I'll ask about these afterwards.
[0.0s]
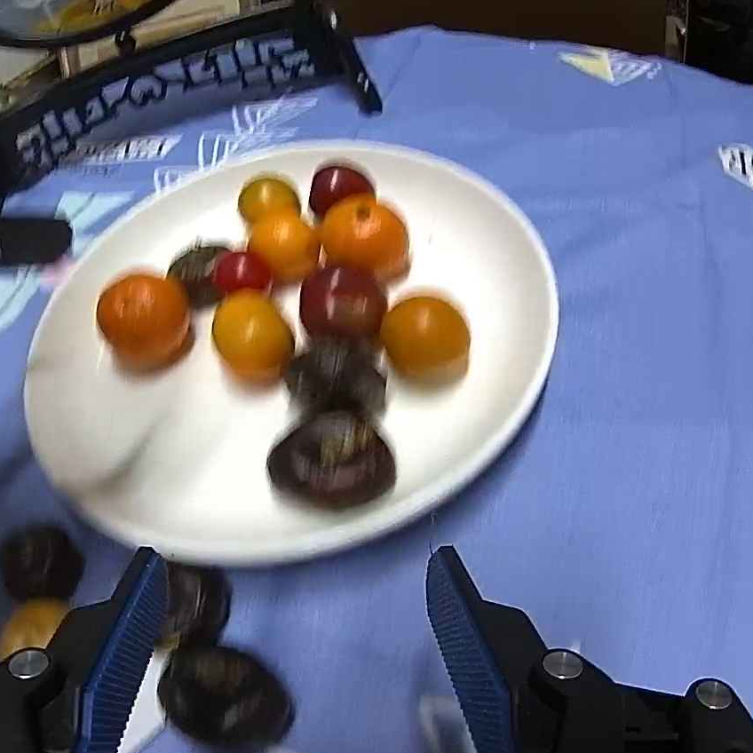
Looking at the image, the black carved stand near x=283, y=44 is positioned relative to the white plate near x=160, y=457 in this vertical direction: up.
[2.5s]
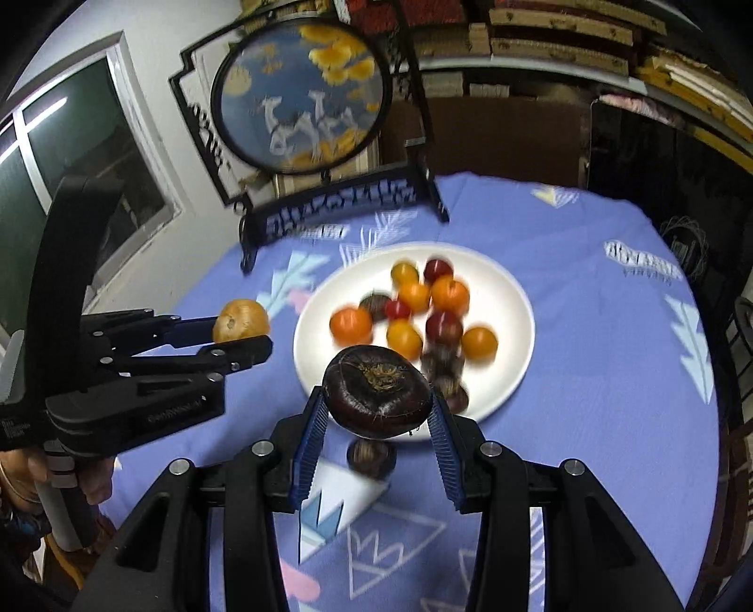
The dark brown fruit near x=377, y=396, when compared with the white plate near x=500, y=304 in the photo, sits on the left.
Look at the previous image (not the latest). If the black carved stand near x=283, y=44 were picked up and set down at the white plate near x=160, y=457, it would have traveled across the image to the left.
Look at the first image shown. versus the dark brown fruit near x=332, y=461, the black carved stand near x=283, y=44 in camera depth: farther
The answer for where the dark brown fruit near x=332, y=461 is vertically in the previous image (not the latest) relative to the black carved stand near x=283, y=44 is down.
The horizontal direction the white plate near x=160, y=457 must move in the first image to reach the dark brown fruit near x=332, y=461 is right.
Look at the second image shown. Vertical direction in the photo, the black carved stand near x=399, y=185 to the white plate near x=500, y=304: down.
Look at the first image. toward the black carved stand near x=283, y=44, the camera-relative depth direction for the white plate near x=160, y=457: farther
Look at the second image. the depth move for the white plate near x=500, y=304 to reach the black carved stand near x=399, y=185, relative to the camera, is farther
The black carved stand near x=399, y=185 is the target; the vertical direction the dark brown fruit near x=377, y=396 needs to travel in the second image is up.
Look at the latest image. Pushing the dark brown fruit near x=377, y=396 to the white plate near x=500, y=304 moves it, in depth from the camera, farther
